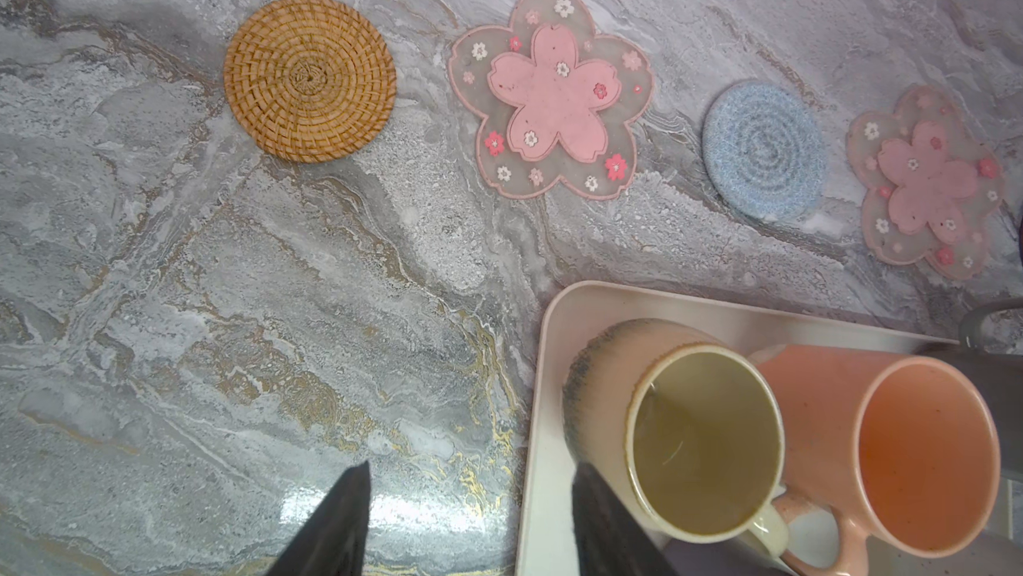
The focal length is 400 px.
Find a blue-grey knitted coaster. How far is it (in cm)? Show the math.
Location: (763, 146)
Edges: (740, 83), (786, 219)
Size in pixels = √((786 − 740)² + (219 − 83)²) = 144 px
True size ≈ 10.5 cm
Distance = focal length × true size ÷ size in pixels = 400 × 10.5 ÷ 144 = 29.2 cm
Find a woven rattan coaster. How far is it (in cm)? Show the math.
Location: (309, 63)
Edges: (275, 1), (343, 156)
Size in pixels = √((343 − 275)² + (156 − 1)²) = 169 px
True size ≈ 10.7 cm
Distance = focal length × true size ÷ size in pixels = 400 × 10.7 ÷ 169 = 25.3 cm
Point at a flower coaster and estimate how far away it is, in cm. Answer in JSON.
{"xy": [555, 85], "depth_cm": 29.1}
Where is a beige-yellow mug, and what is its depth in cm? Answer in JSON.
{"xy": [669, 406], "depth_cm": 25.1}
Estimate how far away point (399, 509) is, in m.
0.249
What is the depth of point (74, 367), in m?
0.230
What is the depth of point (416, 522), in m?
0.250
